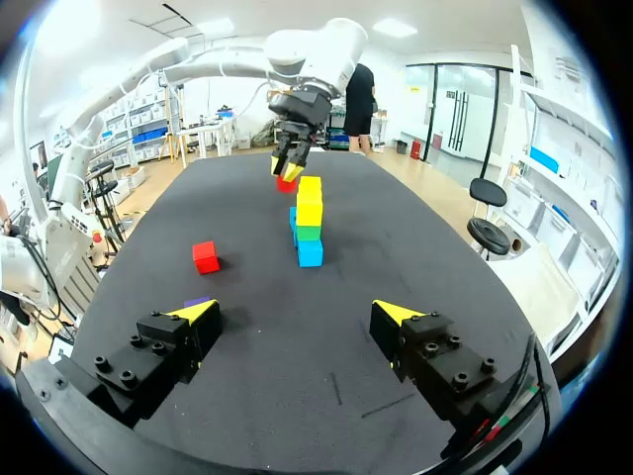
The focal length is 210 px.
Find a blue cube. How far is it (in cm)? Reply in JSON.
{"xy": [311, 249], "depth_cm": 27.0}
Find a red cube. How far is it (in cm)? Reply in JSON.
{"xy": [205, 257], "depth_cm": 24.6}
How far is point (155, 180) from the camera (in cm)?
260.6
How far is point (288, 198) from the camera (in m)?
0.447
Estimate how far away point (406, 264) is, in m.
0.289
